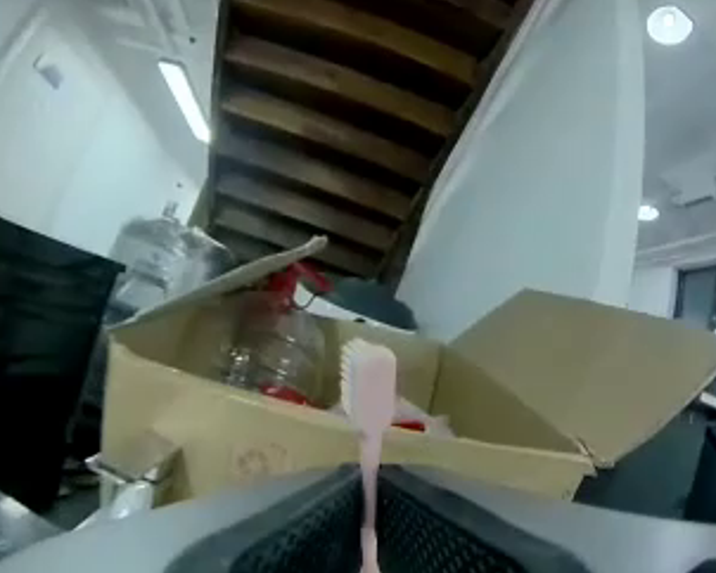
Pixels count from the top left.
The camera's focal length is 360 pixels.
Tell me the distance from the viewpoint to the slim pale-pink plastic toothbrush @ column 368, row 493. That's 0.3 feet.
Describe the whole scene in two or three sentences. An indoor space with white walls and ceiling lights is seen from a low angle, with the underside of a wooden-looking staircase above. An open cardboard box holding a clear plastic container with red parts sits in the middle, and a large clear bottle stands to its left. In the foreground, dark textured gripper fingers hold a pale pink brush.
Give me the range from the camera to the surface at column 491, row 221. 4.2 feet.
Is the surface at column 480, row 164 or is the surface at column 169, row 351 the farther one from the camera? The surface at column 480, row 164 lies farther out.
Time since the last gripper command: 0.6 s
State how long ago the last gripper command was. 0.6 s
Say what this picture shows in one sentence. A gripper holds a pale pink brush upright in front of an open cardboard box, with the underside of a staircase behind it.
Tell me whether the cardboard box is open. Yes, the cardboard box is open.
